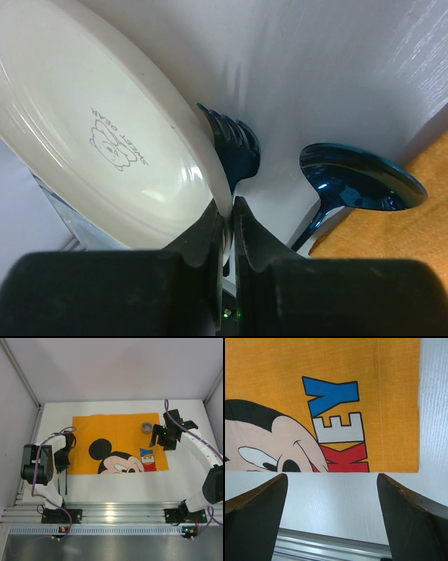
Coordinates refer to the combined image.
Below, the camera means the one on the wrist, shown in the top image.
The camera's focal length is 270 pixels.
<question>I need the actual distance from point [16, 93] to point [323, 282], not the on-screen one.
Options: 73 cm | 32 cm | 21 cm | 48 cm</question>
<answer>21 cm</answer>
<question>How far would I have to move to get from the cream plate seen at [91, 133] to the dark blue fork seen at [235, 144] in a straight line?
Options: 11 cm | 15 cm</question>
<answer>11 cm</answer>
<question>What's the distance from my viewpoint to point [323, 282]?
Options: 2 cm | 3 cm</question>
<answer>3 cm</answer>
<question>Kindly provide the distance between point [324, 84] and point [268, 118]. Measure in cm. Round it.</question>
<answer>3 cm</answer>
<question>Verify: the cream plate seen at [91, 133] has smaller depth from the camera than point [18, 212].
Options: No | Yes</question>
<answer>Yes</answer>
